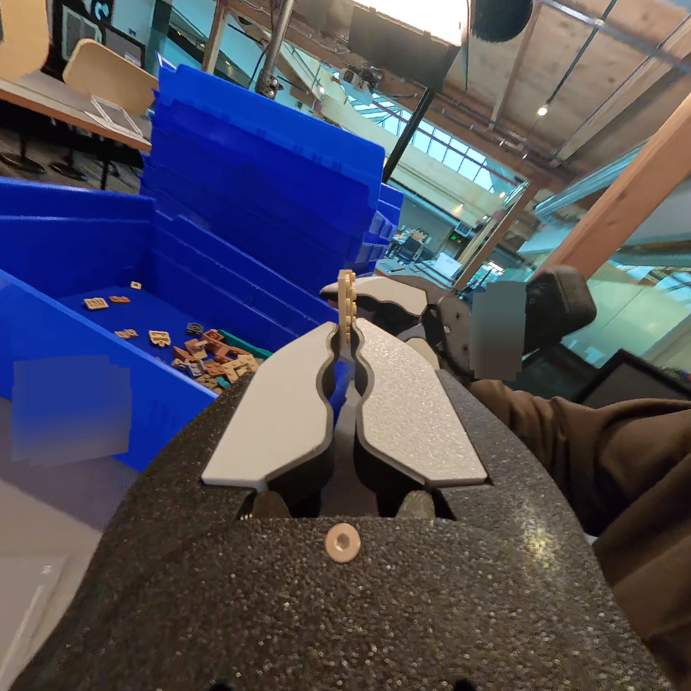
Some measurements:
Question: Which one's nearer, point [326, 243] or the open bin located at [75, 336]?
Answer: The open bin located at [75, 336].

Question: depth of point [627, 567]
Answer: Approx. 294 millimeters.

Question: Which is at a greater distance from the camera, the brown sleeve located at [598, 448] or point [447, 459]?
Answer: The brown sleeve located at [598, 448].

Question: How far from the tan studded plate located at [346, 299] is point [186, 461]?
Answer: Approx. 84 millimeters.

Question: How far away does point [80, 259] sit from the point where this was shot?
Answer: Approx. 272 millimeters.

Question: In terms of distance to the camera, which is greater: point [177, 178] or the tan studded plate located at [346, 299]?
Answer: Point [177, 178].

